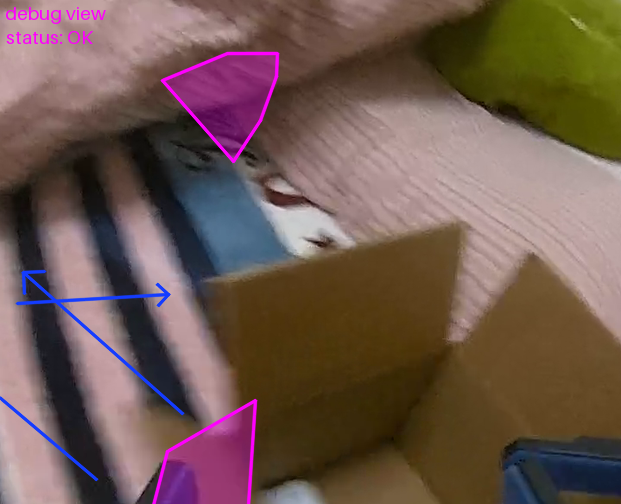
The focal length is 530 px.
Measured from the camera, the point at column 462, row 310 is 38.6 cm away.
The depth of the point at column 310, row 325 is 21.2 cm.
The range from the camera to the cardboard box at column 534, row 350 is 23.5 cm.
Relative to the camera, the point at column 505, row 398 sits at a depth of 25.0 cm.
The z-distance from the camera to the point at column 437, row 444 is 29.8 cm.
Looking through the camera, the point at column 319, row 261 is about 20.2 cm away.
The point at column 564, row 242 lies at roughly 39.5 cm from the camera.
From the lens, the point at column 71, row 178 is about 46.1 cm away.
